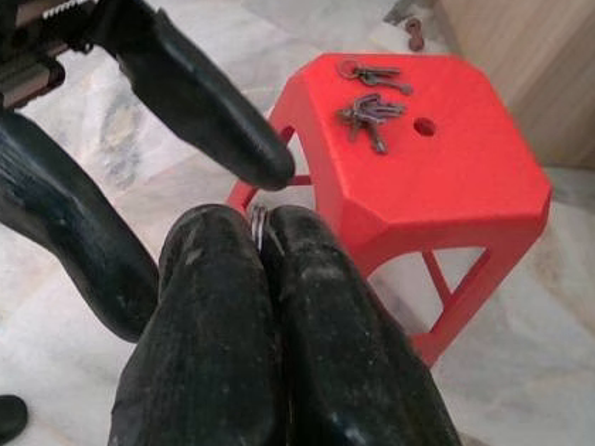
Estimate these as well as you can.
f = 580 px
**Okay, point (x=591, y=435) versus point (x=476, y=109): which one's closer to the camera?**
point (x=476, y=109)

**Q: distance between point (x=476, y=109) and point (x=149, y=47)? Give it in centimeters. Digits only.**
58.9

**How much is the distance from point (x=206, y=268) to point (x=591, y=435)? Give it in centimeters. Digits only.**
104.0

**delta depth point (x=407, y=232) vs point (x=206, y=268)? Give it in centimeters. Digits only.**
53.4

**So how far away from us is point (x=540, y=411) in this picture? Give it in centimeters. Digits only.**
94.7

